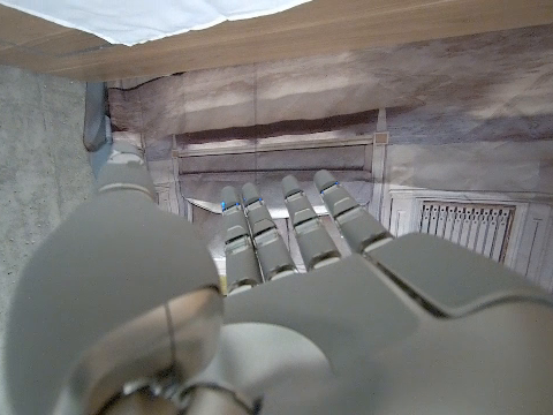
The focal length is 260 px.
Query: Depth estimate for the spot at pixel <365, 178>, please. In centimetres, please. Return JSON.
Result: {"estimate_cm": 61.9}
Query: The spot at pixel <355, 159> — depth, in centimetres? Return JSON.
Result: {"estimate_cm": 62.1}
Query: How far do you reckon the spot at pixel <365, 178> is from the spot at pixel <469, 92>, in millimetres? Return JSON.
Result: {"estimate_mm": 227}
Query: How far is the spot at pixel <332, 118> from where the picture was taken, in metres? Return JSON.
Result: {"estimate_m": 0.640}
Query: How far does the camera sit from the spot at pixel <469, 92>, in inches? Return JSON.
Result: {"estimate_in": 22.0}
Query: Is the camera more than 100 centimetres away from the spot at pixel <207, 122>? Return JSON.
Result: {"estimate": false}
